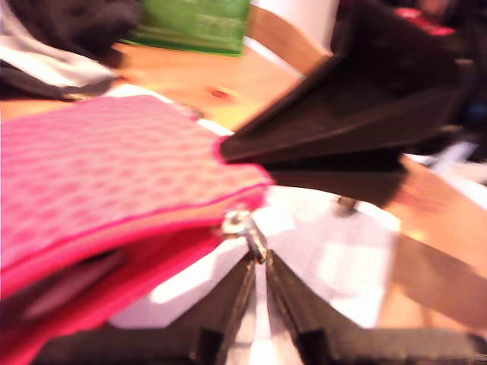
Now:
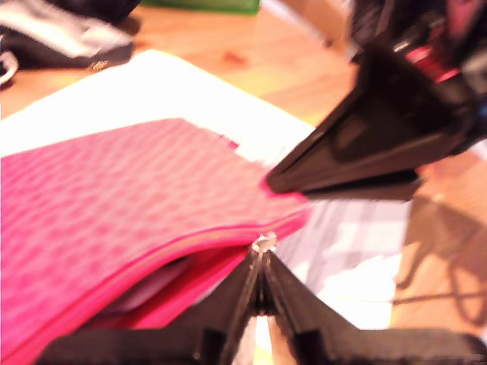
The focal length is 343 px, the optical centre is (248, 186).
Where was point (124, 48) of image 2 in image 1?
[104, 82]
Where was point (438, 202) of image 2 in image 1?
[421, 241]
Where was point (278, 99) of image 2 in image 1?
hidden
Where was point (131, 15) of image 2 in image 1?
[116, 51]
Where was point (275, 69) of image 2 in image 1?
[257, 106]
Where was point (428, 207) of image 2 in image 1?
[412, 243]
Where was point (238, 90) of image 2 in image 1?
[219, 125]
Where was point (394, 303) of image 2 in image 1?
hidden
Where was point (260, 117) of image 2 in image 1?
hidden
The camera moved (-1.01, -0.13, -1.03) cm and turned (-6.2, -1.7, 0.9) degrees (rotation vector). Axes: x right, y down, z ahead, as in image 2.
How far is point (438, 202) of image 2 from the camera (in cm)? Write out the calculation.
Same point in image 1: (421, 241)
Lens distortion: small
With the camera's turn undone = (421, 241) rotated by (6.2, 1.7, -0.9) degrees = (433, 201)
Shift in x = 433 - 438 = -5 px, too small to triangulate
Depth ≈ 31.0 cm
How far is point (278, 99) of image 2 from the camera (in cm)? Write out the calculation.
Same point in image 1: hidden, so can't triangulate
Depth ≈ 36.3 cm
